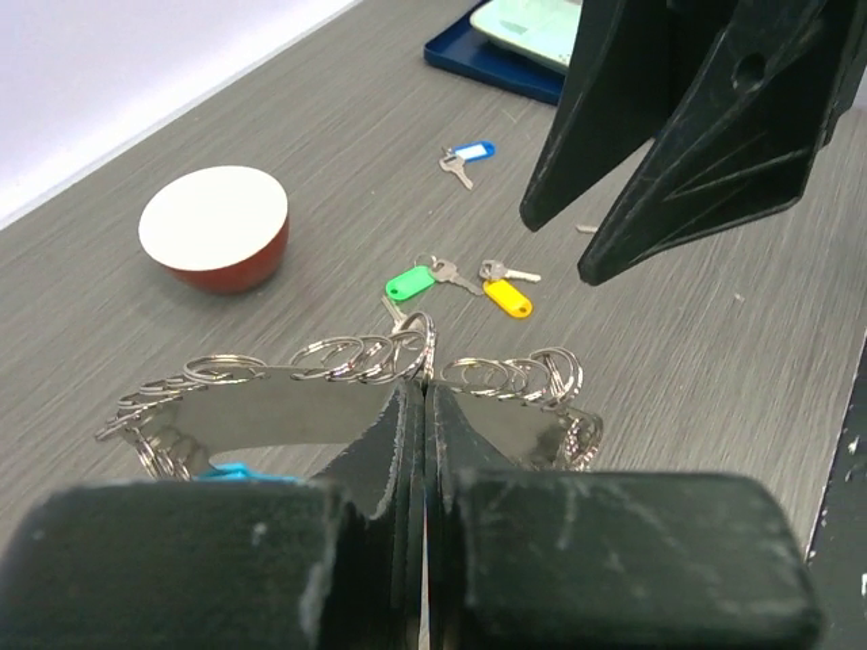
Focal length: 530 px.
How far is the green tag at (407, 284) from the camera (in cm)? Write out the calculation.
Physical size: about 4.4 cm
Edge pixels: (387, 296), (430, 272)
Size in the image = sqrt((430 - 387)^2 + (296 - 272)^2) = 49 px
Distance from the camera = focal length * physical size / size in the image = 530 * 4.4 / 49 = 47.6 cm
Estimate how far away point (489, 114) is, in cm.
59.5
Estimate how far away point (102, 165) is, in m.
0.56
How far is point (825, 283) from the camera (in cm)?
45.2
